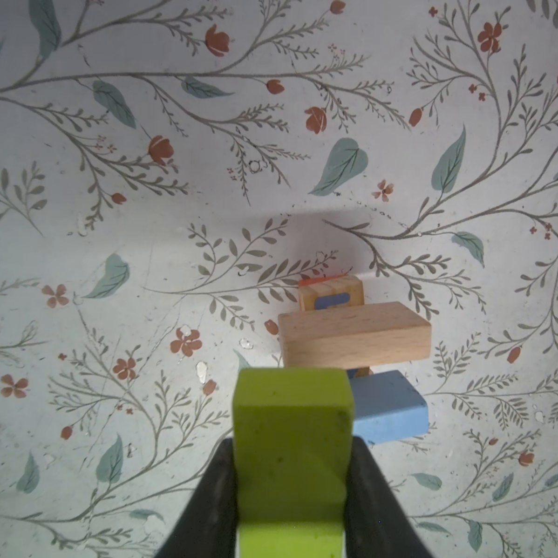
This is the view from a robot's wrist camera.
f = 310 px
the grooved tan block at (368, 334) long side	6.0 centimeters
the grooved tan block at (368, 334) breadth	2.6 centimeters
the green block at (294, 406) - width	2.9 centimeters
the grooved tan block at (368, 334) or the green block at (294, 406) in front	The green block
